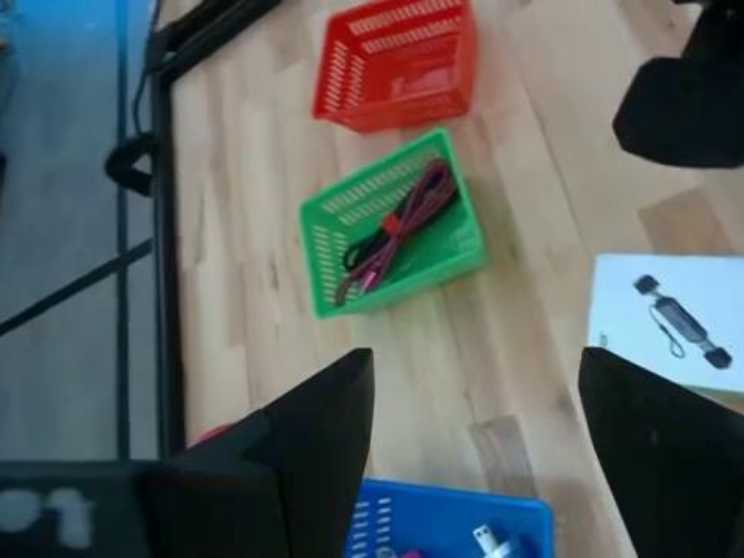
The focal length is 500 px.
Which lateral direction in the image, right or left, should the blue bin @ [409, 516] be shifted to align with the gripper?
A. right
B. left
A
with the gripper stationary, does the green basket @ [344, 211] need to move left to line up with it?
A. Yes
B. No
B
Relative to the photo, should the green basket @ [344, 211] be pushed down or up so it arrives at the blue bin @ [409, 516]?
A. down
B. up
A
